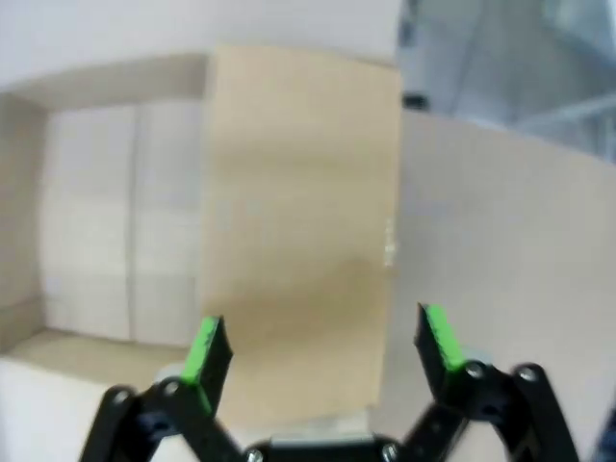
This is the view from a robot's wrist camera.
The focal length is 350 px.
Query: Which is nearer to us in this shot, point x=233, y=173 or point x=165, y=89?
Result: Point x=233, y=173, by the look of it.
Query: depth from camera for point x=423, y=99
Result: The depth is 114.0 cm.
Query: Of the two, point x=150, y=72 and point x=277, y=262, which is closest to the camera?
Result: That would be point x=277, y=262.
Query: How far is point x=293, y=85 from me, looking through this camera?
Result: It's about 18.8 cm away.
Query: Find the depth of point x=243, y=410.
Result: Around 19.8 cm.
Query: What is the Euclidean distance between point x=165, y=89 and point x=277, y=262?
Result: Around 19.1 cm.
